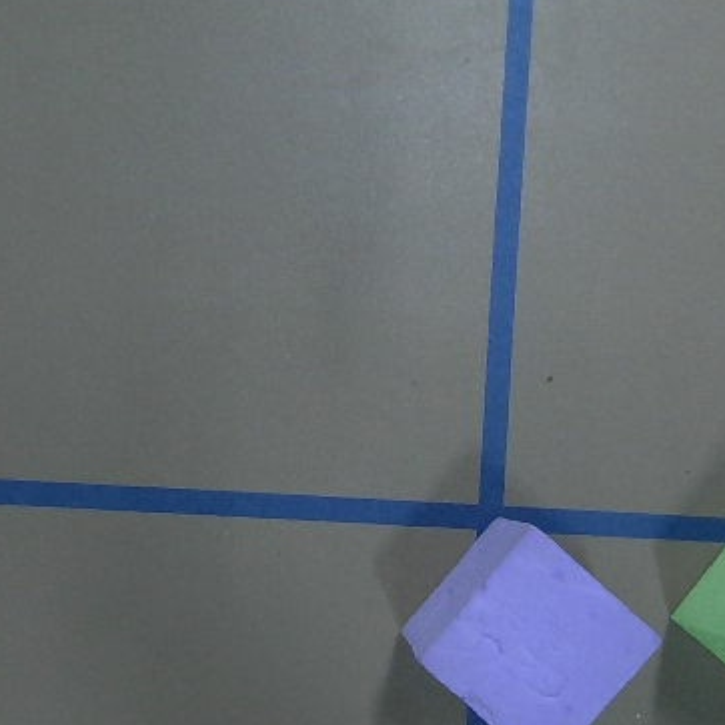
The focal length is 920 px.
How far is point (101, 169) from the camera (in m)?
0.365
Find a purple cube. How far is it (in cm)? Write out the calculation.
Location: (521, 633)
Edge pixels: (468, 706), (586, 572)
Size in the image = √((586 - 468)² + (706 - 572)²) = 179 px
True size ≈ 6.0 cm
Distance = focal length × true size / size in the image = 920 × 6.0 / 179 = 30.8 cm
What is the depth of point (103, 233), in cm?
36.5
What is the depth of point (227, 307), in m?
0.366
